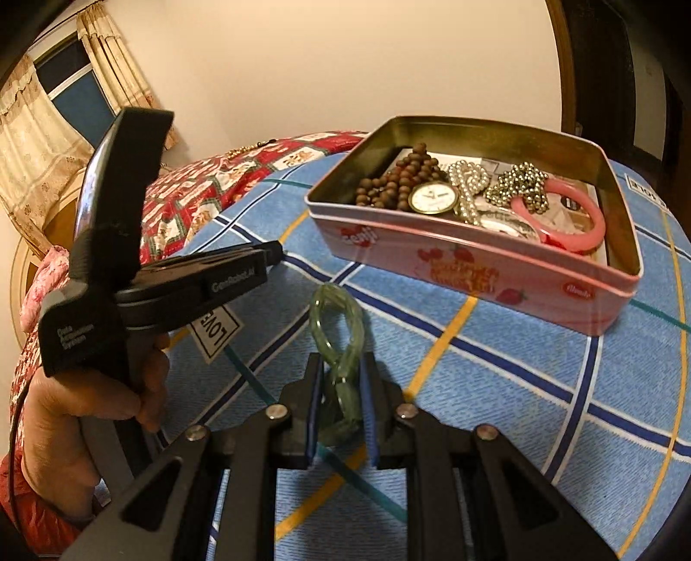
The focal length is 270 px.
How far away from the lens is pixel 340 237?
0.16 m

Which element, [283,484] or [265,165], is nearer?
[283,484]

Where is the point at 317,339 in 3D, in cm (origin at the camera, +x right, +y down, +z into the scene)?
(-1.0, 2.2, 12.8)

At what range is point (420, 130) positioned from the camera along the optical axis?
203 millimetres

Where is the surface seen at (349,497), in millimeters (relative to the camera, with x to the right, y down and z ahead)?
(5, 84, 86)

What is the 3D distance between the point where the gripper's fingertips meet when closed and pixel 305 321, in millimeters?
38

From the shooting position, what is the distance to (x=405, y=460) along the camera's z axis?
6.1 centimetres

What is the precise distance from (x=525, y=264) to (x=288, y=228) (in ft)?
0.59

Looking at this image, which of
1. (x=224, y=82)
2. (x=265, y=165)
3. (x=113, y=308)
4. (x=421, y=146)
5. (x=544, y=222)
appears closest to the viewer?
(x=113, y=308)

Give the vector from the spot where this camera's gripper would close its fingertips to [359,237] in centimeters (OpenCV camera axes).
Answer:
(1.2, -6.9, 1.8)

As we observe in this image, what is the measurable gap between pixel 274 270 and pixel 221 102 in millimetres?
2127

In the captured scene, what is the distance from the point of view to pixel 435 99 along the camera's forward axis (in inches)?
34.36

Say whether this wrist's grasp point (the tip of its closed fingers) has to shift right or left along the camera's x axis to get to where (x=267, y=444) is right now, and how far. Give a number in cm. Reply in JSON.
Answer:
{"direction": "left", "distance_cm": 2.0}

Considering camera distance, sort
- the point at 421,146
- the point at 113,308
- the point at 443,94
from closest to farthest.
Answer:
the point at 113,308 < the point at 421,146 < the point at 443,94

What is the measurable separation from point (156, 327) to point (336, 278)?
0.371 ft

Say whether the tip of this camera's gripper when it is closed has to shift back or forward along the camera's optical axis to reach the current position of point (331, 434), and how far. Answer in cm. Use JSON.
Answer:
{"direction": "back", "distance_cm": 3.0}

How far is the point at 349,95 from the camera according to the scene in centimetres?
107.2

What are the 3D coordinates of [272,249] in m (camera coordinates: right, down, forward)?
(-0.047, -0.033, 0.187)

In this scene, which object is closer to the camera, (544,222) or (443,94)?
(544,222)

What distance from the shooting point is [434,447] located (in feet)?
0.19

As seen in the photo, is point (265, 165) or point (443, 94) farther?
point (443, 94)

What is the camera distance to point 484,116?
0.81 meters

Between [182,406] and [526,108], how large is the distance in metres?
1.30

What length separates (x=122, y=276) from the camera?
77 millimetres

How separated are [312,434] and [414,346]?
7.1 centimetres

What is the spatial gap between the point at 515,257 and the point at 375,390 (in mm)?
79

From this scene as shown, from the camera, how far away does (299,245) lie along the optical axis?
0.656ft
